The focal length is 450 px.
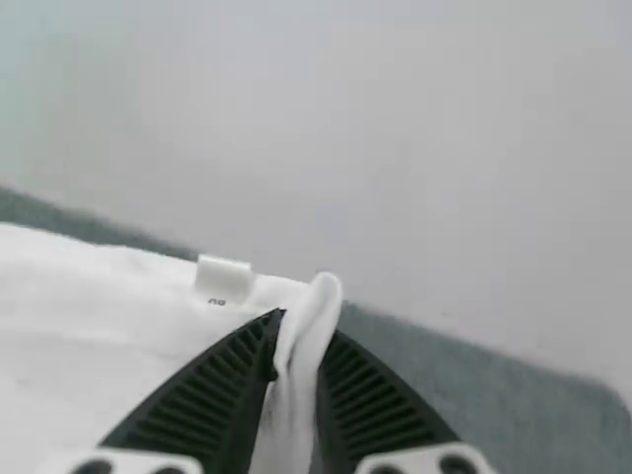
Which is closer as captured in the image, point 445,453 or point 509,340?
point 445,453

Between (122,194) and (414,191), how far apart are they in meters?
0.349

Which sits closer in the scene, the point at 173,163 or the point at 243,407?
the point at 243,407

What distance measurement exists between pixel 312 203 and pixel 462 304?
231 mm

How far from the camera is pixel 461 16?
413 millimetres

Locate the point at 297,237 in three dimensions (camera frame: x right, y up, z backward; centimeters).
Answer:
(-1.6, -0.6, -54.8)

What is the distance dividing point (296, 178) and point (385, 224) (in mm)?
117

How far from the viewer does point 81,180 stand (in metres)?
0.548

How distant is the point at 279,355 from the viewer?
116mm

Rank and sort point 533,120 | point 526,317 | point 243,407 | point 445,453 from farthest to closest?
1. point 526,317
2. point 533,120
3. point 243,407
4. point 445,453

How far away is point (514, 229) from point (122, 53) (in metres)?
0.466

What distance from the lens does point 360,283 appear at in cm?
57.0

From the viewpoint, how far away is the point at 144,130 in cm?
50.6

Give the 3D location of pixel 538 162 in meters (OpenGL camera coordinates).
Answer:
(0.238, 0.073, -0.470)

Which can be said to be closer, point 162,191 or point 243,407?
point 243,407

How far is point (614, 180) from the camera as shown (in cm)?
46.9

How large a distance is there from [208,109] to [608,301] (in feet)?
1.707

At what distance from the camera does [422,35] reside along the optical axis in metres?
0.424

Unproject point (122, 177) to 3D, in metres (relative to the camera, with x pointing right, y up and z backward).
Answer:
(-0.225, 0.066, -0.539)

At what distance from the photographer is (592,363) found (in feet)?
1.938

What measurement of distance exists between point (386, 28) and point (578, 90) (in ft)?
0.633

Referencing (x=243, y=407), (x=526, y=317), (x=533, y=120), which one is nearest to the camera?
(x=243, y=407)

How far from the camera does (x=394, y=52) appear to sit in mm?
434
